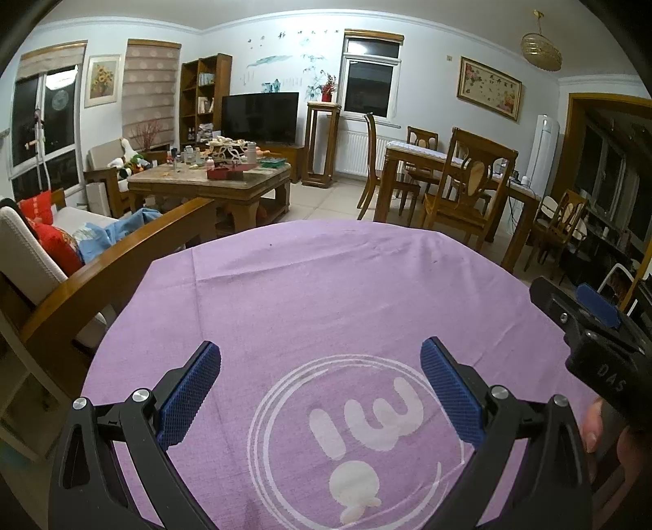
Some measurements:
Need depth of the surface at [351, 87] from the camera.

Roughly 2.82 m

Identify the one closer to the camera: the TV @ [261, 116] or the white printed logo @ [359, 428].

The white printed logo

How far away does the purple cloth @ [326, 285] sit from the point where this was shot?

Roughly 0.29 m

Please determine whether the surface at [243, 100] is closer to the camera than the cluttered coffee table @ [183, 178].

No

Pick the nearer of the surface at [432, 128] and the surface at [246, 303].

The surface at [246, 303]

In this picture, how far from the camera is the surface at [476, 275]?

Roughly 0.34 m

